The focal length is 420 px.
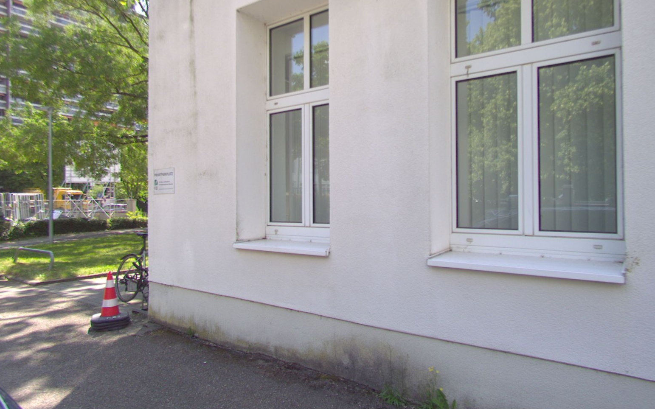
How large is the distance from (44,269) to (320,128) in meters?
7.23

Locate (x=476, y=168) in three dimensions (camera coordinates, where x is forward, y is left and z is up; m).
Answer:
(3.21, -1.14, 0.27)

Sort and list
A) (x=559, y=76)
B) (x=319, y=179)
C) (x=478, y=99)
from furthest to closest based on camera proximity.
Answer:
(x=319, y=179)
(x=478, y=99)
(x=559, y=76)

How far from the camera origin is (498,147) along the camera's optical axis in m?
3.44

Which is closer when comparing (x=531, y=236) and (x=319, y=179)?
(x=531, y=236)

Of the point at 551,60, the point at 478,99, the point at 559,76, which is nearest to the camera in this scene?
the point at 551,60

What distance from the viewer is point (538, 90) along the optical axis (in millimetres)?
3316

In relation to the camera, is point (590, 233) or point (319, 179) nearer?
point (590, 233)

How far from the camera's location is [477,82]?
344 centimetres

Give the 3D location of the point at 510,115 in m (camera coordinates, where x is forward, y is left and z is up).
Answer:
(3.47, -1.52, 0.72)

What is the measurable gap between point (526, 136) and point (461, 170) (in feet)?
2.22

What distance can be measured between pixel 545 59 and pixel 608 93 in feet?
2.18

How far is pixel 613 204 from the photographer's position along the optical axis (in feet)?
10.1

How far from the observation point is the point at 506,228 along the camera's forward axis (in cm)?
347

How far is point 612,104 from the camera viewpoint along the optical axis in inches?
121

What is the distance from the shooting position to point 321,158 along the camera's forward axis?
4193mm

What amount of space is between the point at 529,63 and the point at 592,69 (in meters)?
0.63

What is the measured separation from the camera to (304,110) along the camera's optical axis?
4.10m

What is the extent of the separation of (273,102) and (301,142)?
24.2 inches

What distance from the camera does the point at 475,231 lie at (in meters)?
3.14

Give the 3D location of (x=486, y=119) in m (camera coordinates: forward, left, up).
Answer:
(3.56, -1.36, 0.71)

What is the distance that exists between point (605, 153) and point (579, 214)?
0.47m

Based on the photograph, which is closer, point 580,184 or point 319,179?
point 580,184
